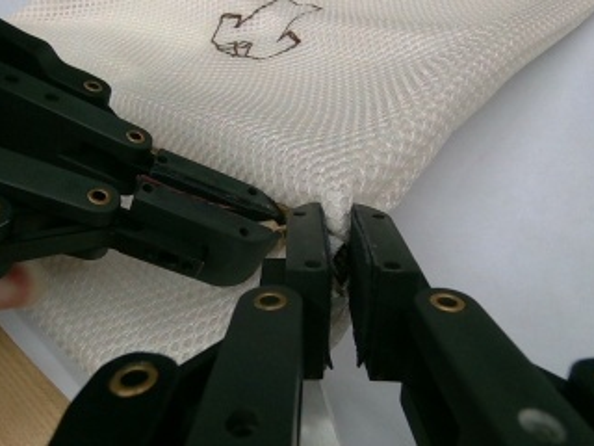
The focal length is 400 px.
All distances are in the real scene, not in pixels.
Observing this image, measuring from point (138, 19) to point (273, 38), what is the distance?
0.305ft

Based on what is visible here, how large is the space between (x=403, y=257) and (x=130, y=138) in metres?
0.083

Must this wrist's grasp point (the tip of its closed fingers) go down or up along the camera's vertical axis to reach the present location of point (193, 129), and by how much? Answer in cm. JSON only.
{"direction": "up", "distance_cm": 3.7}

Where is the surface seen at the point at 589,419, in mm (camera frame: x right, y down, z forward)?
(39, 26, 53)

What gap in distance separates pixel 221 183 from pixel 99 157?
41 mm

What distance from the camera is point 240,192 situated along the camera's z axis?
0.332ft

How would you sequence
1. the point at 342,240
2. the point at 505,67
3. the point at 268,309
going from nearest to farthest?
1. the point at 268,309
2. the point at 342,240
3. the point at 505,67

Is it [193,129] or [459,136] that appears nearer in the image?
[193,129]

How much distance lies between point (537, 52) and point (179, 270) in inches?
7.63

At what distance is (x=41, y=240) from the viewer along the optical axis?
8.6cm

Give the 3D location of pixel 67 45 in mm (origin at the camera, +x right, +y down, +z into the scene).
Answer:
(-131, -101, 229)

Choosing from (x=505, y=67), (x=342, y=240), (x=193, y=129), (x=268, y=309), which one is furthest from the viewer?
(x=505, y=67)

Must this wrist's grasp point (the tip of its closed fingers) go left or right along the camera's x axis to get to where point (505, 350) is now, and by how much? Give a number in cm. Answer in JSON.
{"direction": "right", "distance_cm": 2.0}

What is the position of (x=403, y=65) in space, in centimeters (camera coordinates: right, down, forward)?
(4.6, -6.8, 17.3)

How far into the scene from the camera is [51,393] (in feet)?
0.472

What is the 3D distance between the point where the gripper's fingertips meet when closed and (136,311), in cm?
5.9

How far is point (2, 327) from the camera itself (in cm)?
15.6

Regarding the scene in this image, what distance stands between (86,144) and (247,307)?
0.254ft

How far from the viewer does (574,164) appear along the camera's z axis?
0.560ft

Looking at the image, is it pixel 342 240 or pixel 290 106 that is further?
pixel 290 106

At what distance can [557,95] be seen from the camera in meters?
0.193

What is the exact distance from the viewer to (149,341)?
0.105 meters

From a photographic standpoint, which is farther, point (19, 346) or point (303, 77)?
point (303, 77)

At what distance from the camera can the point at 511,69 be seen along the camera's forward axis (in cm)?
17.6

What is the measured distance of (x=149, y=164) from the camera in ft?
0.378

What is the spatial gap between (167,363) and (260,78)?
6.21 inches

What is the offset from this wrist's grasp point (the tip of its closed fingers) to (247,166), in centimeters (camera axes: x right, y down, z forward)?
(-2.4, -2.3, 0.4)
